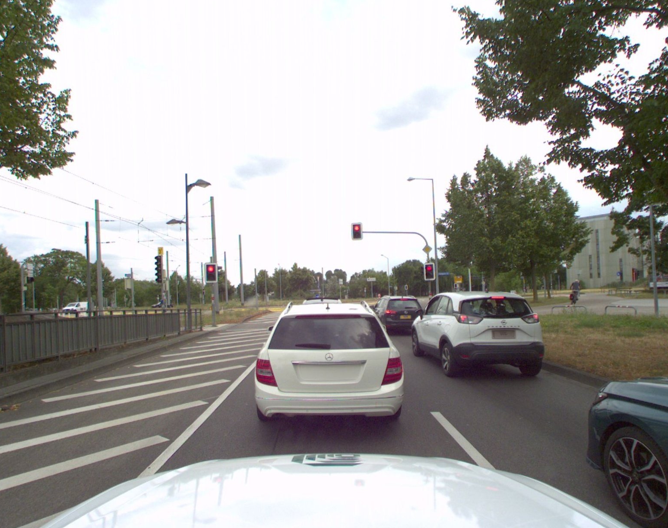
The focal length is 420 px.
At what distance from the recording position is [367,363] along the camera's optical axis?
4328 millimetres

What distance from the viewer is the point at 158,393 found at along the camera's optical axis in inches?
257

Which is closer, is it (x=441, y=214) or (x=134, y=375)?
(x=134, y=375)

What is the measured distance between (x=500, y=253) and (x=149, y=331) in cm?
2513

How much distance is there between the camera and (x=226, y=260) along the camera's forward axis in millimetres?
67251

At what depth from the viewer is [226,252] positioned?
6750 cm

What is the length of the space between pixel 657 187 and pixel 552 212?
3340 cm

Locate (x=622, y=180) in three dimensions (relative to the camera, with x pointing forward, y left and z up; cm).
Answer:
(831, -546, 154)

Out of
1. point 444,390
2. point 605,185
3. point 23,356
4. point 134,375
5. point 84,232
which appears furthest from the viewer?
point 84,232

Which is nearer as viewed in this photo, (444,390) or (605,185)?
(444,390)

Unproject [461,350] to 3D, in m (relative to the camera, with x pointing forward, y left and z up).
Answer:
(7.35, -2.23, -1.52)

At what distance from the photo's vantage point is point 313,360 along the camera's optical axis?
429cm

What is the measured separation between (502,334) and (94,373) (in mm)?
7801

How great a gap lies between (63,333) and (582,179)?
35.9 ft

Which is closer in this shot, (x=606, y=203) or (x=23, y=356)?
(x=23, y=356)

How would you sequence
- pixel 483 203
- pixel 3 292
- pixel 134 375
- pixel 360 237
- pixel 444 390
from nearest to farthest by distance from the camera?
pixel 444 390 < pixel 134 375 < pixel 360 237 < pixel 483 203 < pixel 3 292

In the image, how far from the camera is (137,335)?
1164 cm

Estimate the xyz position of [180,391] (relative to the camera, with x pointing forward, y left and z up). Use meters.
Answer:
(6.59, 2.50, -2.06)

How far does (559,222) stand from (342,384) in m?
38.2

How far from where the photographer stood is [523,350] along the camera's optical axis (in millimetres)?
7267

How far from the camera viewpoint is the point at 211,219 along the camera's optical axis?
3014 centimetres

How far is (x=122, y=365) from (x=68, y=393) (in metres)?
2.66

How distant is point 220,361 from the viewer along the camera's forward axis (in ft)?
31.8
